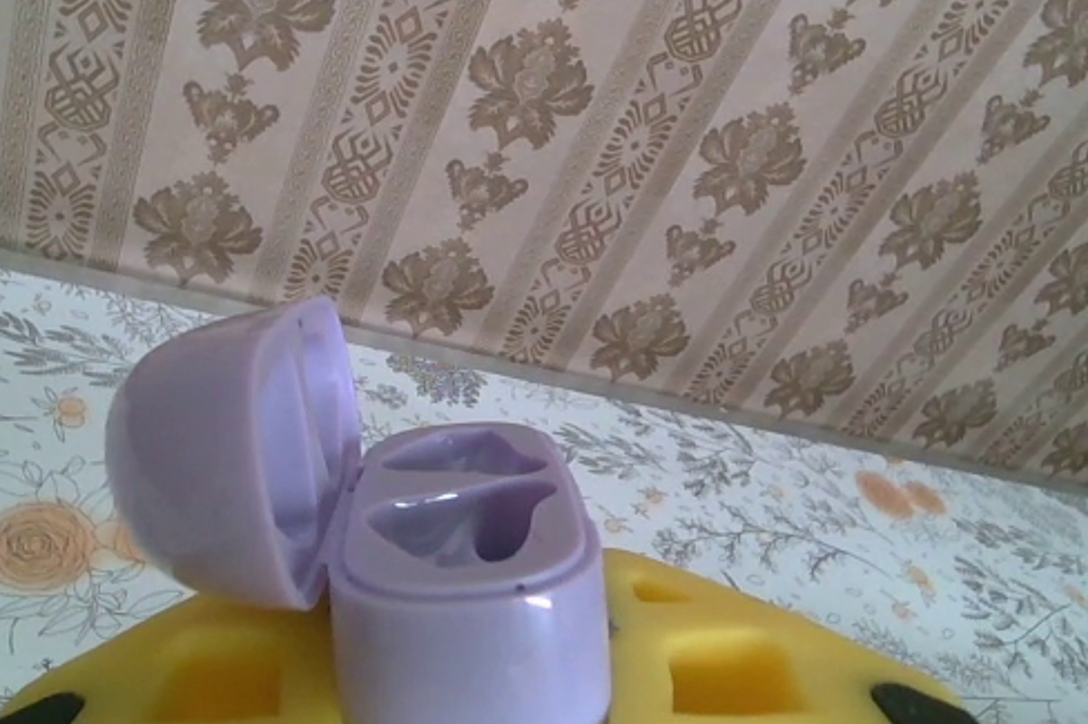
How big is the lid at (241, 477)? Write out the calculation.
Actual size ≈ 2.3 cm
Endpoints: (208, 326), (270, 604)
Apparent size = √((270 - 208)² + (604 - 326)²) = 285 px
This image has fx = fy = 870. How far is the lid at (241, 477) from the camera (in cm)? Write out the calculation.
Distance from the camera = focal length × actual size / apparent size = 870 × 2.3 / 285 = 7.0 cm
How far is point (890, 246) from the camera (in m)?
0.549
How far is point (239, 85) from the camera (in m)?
0.434
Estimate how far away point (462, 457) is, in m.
0.084
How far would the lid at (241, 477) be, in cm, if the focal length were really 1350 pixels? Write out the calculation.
Distance from the camera = focal length × actual size / apparent size = 1350 × 2.3 / 285 = 10.9 cm
